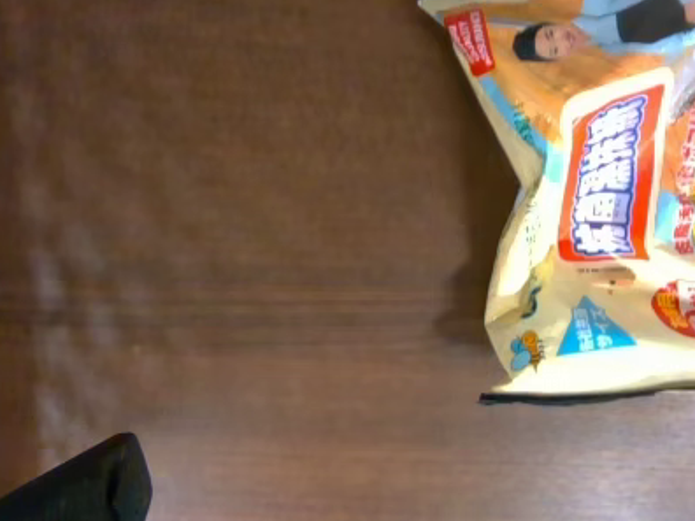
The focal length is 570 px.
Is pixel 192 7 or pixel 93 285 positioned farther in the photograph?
pixel 93 285

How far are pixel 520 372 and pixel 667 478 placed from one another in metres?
0.13

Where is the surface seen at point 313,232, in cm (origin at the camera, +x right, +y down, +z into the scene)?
(-1.5, -1.4, 28.3)

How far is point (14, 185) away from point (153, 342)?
0.319 ft

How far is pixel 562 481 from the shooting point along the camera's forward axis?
30.0 cm

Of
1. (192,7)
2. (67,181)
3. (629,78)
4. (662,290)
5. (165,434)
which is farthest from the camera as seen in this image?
(165,434)

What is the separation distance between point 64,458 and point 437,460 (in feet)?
0.64

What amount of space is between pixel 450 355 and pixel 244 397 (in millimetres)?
108

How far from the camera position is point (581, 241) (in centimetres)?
24.6

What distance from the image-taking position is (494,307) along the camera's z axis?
0.26 meters

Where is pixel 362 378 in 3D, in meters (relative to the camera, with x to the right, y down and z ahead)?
(0.009, 0.061, 0.297)

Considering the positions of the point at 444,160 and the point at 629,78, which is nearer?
the point at 629,78

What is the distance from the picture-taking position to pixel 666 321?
0.772ft

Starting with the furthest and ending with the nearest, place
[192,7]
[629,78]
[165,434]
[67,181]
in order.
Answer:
[165,434] > [67,181] > [192,7] > [629,78]

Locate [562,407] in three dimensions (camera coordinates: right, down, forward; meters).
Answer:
(0.115, 0.079, 0.291)

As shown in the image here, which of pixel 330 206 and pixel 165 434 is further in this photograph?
pixel 165 434

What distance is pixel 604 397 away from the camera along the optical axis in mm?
240

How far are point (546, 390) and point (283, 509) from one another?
163 millimetres

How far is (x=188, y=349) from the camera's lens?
0.989 ft

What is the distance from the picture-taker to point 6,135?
0.29 meters

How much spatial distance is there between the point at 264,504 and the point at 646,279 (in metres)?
0.23

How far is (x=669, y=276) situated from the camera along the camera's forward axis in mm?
241

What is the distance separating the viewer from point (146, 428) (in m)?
0.31
